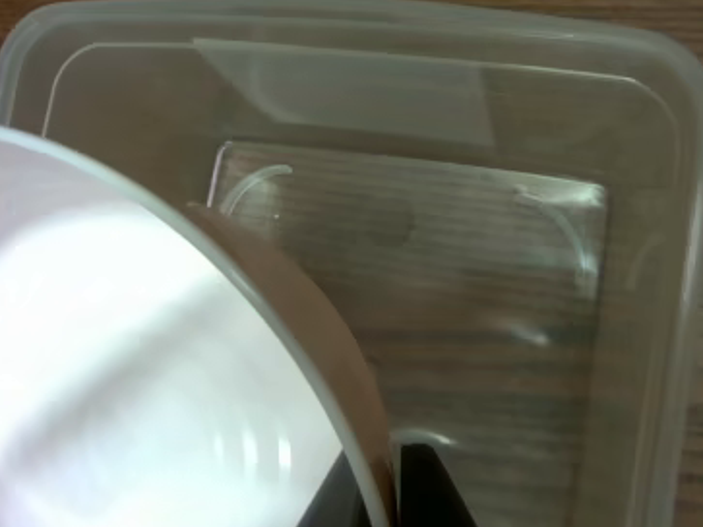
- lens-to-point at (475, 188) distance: 23.2 cm
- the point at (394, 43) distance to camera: 14.7 cm
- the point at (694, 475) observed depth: 20.2 cm
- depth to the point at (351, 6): 14.5 cm
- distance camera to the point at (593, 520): 21.1 cm
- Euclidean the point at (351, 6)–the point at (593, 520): 18.1 cm
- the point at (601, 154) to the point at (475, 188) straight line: 4.6 cm
